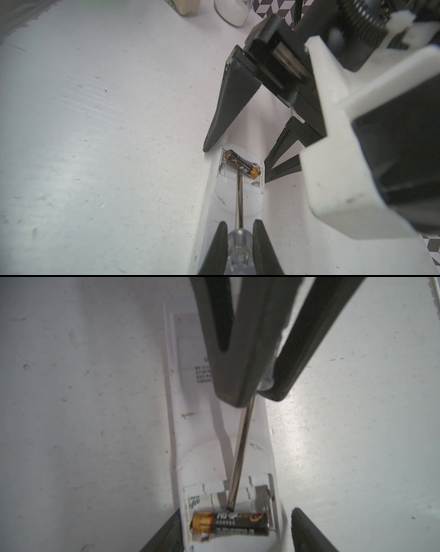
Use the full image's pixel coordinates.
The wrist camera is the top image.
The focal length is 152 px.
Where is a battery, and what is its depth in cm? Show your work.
Location: (242, 168)
Endpoints: (225, 152), (257, 175)
Size in the image = √((257 − 225)² + (175 − 152)²) = 39 px
Physical size ≈ 3.8 cm
Distance from the camera = focal length × physical size / size in the image = 152 × 3.8 / 39 = 14.8 cm
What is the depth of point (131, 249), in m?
0.101
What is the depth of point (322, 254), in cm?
17.9
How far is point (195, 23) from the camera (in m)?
0.249
